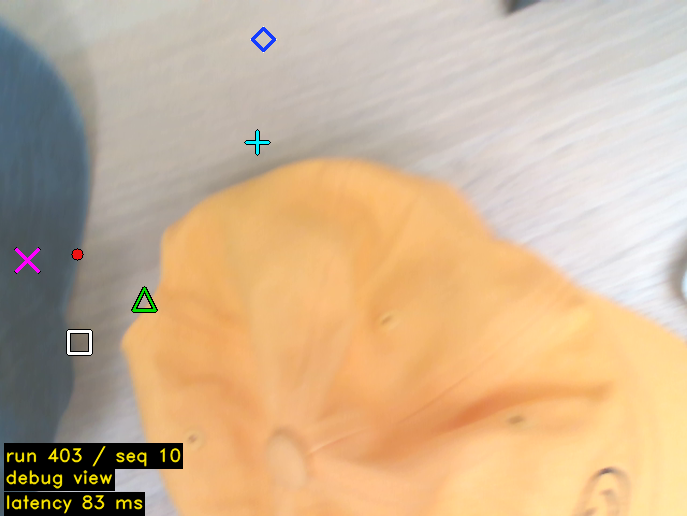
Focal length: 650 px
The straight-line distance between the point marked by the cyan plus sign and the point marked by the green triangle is 8.3 cm.
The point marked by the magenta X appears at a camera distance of 26.7 cm.
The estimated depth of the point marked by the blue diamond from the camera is 27.7 cm.
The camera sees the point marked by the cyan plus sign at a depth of 28.0 cm.
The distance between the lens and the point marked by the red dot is 27.7 cm.
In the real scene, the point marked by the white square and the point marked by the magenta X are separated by 4.1 cm, point to point.
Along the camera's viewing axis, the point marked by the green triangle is 28.1 cm out.
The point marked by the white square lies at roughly 28.1 cm from the camera.
